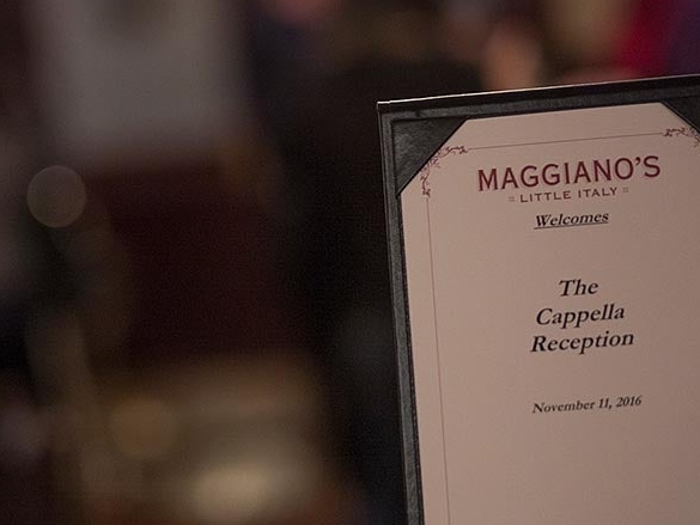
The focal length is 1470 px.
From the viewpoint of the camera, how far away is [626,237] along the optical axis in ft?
2.42

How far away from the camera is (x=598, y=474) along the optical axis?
734 millimetres

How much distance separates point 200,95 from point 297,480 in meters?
1.80

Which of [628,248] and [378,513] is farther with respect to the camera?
[378,513]

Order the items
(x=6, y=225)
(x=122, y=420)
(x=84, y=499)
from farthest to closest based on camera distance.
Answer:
(x=122, y=420) → (x=84, y=499) → (x=6, y=225)

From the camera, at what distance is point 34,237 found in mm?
3668

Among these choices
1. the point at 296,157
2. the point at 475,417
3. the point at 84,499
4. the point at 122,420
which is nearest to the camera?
the point at 475,417

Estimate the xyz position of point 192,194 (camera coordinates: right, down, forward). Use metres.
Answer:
(-0.66, -0.29, 6.10)

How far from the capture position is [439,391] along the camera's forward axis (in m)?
0.74

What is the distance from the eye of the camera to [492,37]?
5925 mm

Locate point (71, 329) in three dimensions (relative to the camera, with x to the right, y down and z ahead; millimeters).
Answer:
(-975, 235, 5079)

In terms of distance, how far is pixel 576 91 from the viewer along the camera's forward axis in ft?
2.41

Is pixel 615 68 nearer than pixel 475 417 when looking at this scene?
No

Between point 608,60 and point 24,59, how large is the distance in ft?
8.80

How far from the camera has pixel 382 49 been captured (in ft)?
9.51

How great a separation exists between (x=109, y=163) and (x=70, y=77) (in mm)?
398

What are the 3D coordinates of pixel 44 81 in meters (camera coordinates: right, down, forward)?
(-1.27, -0.76, 6.04)

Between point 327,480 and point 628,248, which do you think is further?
point 327,480

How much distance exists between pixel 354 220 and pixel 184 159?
334 cm

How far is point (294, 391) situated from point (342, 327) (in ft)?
10.8

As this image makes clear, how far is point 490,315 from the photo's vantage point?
0.74m

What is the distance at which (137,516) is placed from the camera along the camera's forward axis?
16.5ft

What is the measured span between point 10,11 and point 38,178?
97.6 inches
